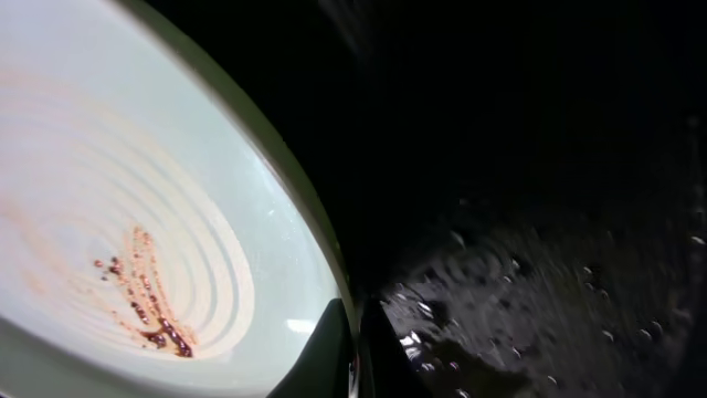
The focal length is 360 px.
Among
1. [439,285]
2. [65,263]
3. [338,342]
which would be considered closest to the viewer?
[338,342]

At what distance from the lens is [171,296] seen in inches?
4.75

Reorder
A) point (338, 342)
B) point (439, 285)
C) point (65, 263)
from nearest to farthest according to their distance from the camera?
point (338, 342), point (439, 285), point (65, 263)

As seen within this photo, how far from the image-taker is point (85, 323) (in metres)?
0.14

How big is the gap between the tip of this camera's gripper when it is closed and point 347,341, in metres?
0.02

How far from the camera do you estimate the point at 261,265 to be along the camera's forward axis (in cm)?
10.3

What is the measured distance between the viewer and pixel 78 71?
0.272 ft

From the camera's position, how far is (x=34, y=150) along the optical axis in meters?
0.10

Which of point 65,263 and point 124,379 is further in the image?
point 124,379

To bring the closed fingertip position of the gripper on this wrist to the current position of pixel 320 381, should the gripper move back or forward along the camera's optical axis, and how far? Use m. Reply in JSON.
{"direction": "back", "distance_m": 0.038}

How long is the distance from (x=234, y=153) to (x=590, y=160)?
75mm

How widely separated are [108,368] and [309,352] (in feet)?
0.47

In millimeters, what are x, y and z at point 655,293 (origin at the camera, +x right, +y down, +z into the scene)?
(68, 22, 79)

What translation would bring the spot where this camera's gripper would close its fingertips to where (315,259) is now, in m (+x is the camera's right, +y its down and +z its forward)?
(-0.009, -0.018, 0.002)

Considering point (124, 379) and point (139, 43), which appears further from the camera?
point (124, 379)

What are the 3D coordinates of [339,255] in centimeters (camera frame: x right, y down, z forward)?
(-0.3, 1.5, 9.3)

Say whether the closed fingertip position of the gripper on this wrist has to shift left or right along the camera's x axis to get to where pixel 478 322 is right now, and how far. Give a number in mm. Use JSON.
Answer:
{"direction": "right", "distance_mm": 35}

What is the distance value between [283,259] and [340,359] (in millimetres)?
41

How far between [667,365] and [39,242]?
0.627ft

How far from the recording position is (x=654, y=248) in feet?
0.24

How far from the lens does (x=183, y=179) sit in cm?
9.3

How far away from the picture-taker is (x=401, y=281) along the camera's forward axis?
94 mm

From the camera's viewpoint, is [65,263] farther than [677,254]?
Yes

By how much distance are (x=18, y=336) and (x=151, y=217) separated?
0.12 meters

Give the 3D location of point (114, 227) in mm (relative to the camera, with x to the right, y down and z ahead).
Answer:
(-72, 9, 109)

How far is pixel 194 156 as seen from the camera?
0.290 ft

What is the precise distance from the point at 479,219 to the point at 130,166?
89mm
